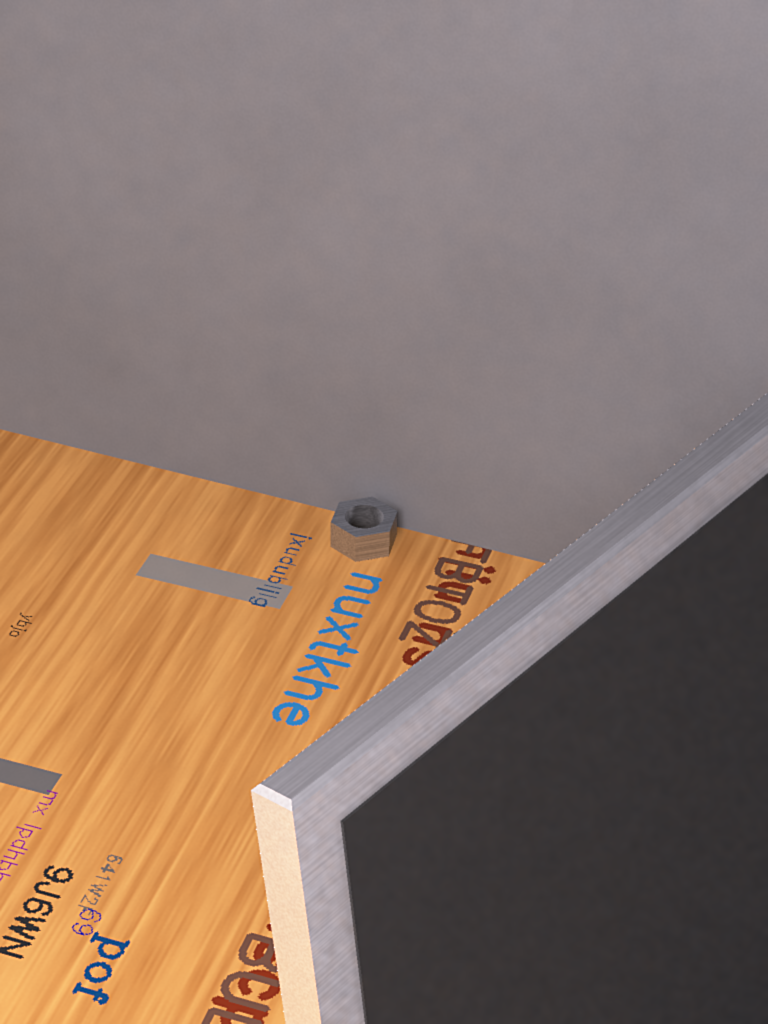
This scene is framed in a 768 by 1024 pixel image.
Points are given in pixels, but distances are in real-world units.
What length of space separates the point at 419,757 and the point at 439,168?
317 mm

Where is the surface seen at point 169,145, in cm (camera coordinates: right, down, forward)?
(-6.4, -11.0, 62.7)

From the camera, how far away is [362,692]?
2.020 feet

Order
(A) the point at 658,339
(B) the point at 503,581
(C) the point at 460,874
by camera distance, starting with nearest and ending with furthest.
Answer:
1. (C) the point at 460,874
2. (A) the point at 658,339
3. (B) the point at 503,581

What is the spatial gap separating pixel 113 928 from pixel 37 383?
0.225 meters

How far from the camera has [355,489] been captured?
2.223ft

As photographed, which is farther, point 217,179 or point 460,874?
point 217,179

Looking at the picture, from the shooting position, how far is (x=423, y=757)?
1.023 feet

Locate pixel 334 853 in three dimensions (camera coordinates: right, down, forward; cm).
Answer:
(-0.7, 4.9, 30.2)

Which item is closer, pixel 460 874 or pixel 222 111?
pixel 460 874

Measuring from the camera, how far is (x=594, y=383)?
2.037 feet

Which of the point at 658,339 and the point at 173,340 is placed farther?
the point at 173,340

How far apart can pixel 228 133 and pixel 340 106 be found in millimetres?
39

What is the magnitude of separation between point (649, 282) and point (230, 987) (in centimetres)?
22.8

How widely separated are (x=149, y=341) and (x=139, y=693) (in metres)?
0.124

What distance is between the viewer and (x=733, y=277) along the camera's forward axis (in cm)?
58.4

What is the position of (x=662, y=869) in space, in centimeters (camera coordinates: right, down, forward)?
(5.1, 6.6, 38.5)

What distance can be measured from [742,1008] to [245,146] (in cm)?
30.3

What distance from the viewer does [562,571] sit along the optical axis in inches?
13.17

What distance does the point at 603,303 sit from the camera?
604mm

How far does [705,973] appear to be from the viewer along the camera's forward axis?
0.414m

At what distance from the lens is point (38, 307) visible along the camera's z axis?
68.2cm

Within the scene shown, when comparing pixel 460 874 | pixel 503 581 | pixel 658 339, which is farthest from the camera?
pixel 503 581
